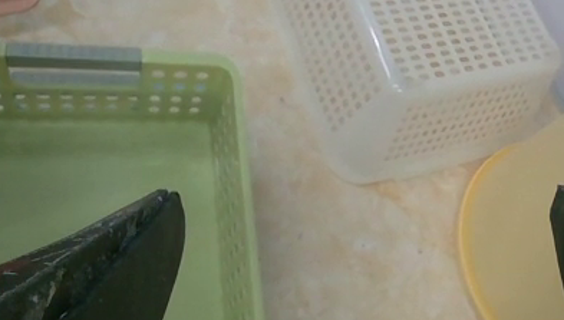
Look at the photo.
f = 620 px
In this image, which is closer: the spot at pixel column 191, row 2 or the spot at pixel column 145, row 313?
The spot at pixel column 145, row 313

How far back from the lens is the spot at pixel column 53, row 158?
50.6 cm

Looking at this photo, what's the depth of the spot at pixel column 121, row 197?
50.5 cm

What distance is there between the spot at pixel column 60, row 214 and the spot at pixel column 401, row 112?
27.1 cm

At what distance from the camera does the spot at pixel column 401, row 112 appear?
50.8 cm

